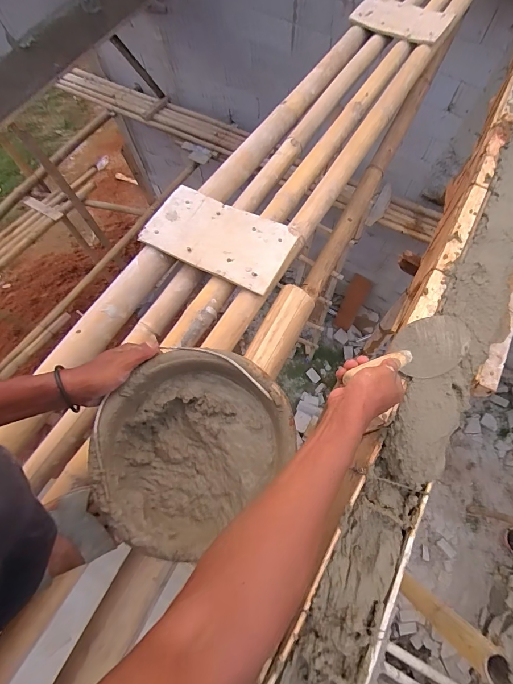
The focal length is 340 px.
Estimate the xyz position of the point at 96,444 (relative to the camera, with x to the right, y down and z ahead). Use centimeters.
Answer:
(-19.0, 12.3, 43.4)

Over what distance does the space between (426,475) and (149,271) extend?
25.12 inches

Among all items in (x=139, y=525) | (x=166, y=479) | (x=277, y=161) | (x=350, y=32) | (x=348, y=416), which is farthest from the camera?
(x=350, y=32)

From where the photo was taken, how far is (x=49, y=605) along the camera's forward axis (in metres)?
0.545

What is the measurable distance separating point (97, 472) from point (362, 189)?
0.948m

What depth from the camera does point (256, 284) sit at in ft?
2.240

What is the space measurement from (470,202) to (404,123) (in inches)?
24.72

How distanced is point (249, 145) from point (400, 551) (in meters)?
0.912

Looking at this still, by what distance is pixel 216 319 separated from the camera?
2.277ft

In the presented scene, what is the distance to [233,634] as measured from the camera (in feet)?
0.810

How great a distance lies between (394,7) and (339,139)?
0.606 m

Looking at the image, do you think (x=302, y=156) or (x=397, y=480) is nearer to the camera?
(x=397, y=480)

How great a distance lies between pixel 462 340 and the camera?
0.543 meters

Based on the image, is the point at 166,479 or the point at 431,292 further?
the point at 431,292

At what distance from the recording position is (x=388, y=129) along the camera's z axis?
1063mm

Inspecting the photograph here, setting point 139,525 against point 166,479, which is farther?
point 166,479

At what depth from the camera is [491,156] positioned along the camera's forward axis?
0.688 metres

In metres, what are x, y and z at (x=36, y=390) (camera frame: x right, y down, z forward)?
(-0.252, 0.055, 0.420)

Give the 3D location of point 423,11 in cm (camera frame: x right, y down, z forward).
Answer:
(54.7, -108.0, 103.9)

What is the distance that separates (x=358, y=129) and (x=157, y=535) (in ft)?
3.220

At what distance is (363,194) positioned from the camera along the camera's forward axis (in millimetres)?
960

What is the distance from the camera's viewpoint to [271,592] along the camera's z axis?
26.5 centimetres

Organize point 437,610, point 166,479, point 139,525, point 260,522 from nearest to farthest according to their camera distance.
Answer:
1. point 260,522
2. point 139,525
3. point 166,479
4. point 437,610
